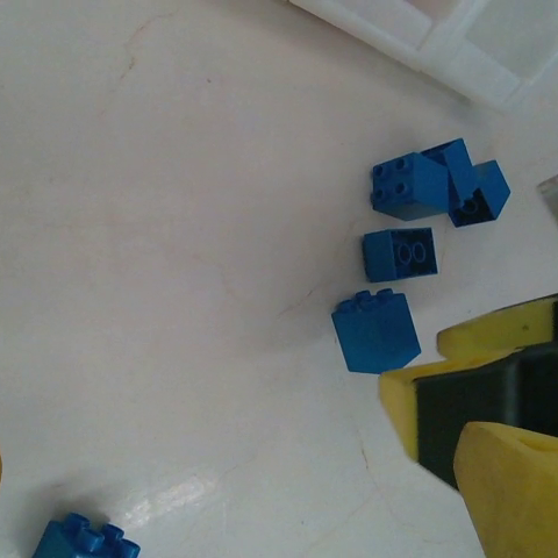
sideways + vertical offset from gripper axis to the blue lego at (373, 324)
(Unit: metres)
Right 0.083 m; down 0.061 m
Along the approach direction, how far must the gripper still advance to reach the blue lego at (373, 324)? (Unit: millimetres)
148 mm
